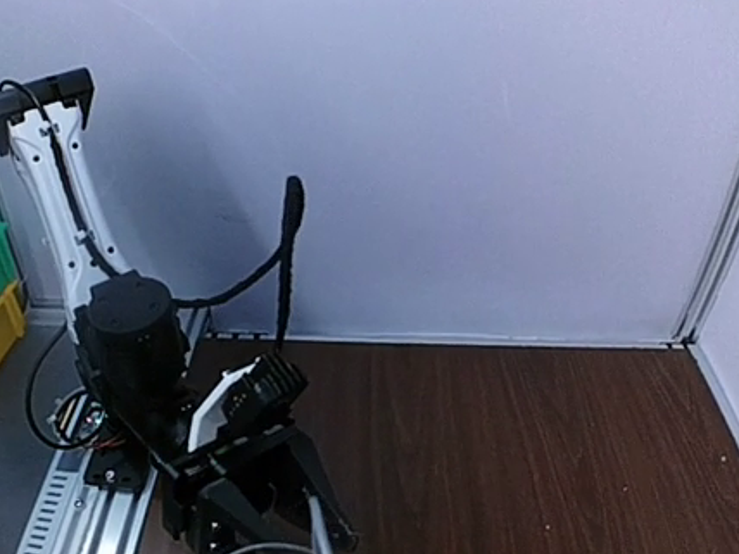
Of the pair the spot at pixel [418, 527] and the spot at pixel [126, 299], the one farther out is the spot at pixel [418, 527].
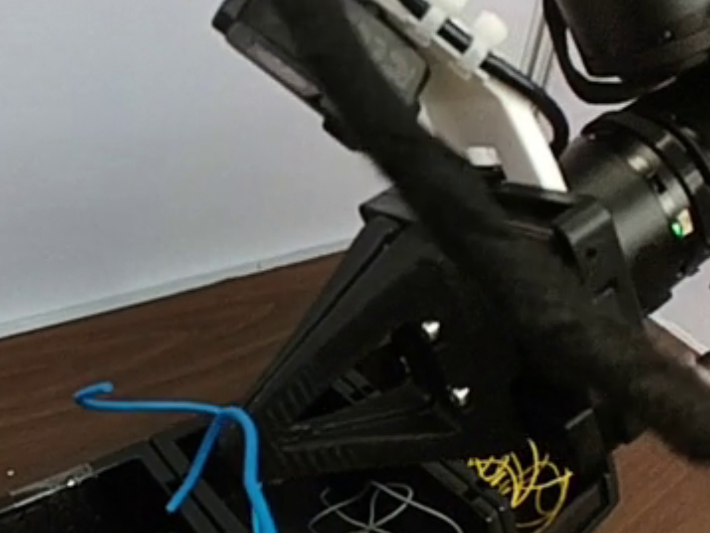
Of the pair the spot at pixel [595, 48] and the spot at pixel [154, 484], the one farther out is the spot at pixel [154, 484].
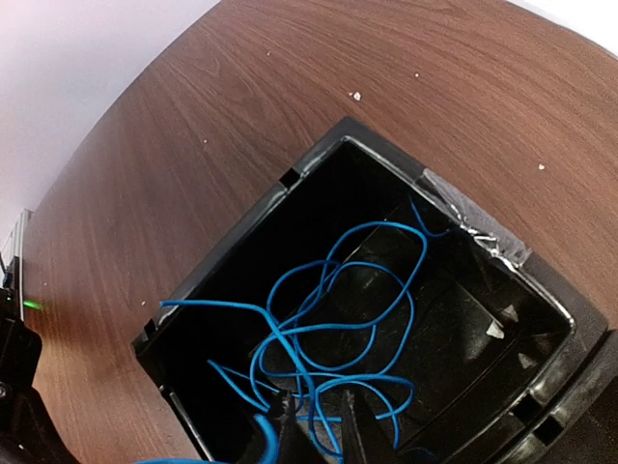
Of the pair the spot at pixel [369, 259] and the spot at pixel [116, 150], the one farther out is the spot at pixel [116, 150].
